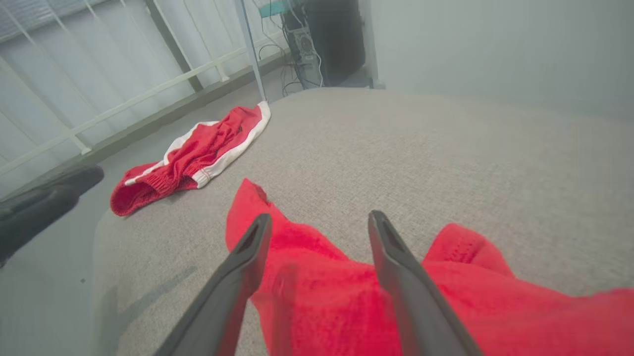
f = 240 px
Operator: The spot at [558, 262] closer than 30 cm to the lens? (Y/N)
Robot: Y
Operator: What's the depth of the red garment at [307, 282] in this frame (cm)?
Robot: 12.1
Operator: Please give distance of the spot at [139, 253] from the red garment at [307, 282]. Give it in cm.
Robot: 22.7
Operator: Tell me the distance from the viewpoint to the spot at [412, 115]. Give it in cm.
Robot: 28.7
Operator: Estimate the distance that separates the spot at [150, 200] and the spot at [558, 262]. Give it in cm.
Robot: 39.8
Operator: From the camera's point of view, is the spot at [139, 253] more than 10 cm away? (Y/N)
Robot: Y
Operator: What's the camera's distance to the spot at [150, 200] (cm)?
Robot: 31.8
